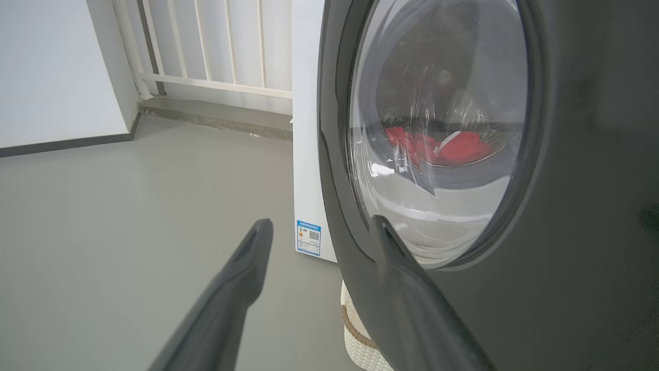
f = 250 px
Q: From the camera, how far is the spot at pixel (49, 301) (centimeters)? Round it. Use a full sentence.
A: Relative to the camera, the spot at pixel (49, 301) sits at a depth of 52 cm.
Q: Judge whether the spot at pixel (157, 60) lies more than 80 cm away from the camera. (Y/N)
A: Y
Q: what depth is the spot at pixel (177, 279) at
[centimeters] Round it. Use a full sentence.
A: Along the camera's viewing axis, the spot at pixel (177, 279) is 60 cm out.
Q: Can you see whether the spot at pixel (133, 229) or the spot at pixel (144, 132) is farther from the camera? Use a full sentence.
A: Measured from the camera, the farther of the spot at pixel (133, 229) and the spot at pixel (144, 132) is the spot at pixel (144, 132).
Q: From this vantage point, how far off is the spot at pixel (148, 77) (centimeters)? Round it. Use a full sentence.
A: Relative to the camera, the spot at pixel (148, 77) sits at a depth of 130 cm.
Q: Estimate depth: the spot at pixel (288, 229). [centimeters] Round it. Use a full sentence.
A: The camera depth at the spot at pixel (288, 229) is 77 cm.
